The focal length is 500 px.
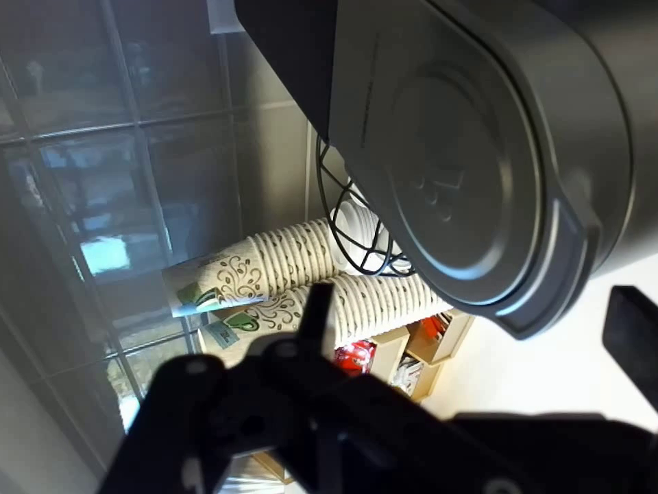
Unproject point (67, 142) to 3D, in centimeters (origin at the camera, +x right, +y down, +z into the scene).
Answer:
(-27.6, -11.1, 56.2)

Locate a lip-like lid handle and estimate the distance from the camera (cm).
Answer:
(541, 298), 16.4 cm

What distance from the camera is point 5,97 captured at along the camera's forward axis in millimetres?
506

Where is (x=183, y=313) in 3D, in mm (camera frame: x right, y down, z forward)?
(-173, 80, 619)

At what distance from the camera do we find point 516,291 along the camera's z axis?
0.173 m

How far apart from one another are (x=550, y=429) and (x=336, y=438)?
1.55 inches

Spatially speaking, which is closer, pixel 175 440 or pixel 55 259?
pixel 175 440

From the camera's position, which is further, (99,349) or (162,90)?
(99,349)

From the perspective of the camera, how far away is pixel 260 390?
0.114m

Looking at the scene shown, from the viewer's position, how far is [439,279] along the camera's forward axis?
8.58 inches

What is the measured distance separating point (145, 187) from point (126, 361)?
0.357 meters

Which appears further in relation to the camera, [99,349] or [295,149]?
[99,349]

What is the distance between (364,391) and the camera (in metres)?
0.093

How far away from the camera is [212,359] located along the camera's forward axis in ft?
0.374

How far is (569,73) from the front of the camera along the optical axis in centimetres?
15.2

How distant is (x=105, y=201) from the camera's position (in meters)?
0.630

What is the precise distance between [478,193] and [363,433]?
11.5 centimetres

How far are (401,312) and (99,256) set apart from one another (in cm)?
40.0
